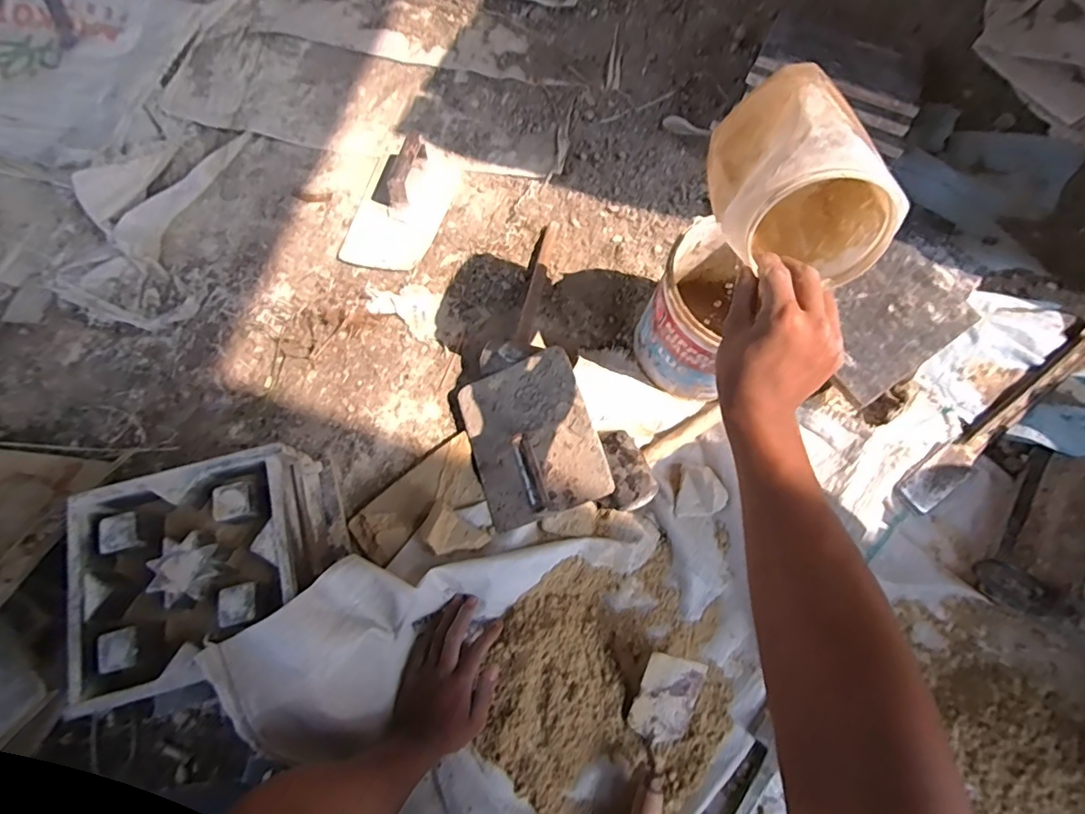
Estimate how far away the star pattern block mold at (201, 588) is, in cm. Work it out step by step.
Opposite edges: (66, 610), (349, 540)
Physical size ≈ 34.7 cm
Size in pixels = √((349 − 66)² + (610 − 540)²) = 292 px
Focal length ≈ 520 px
Depth = focal length × physical size ÷ size in pixels = 520 × 34.7 ÷ 292 = 61.8 cm
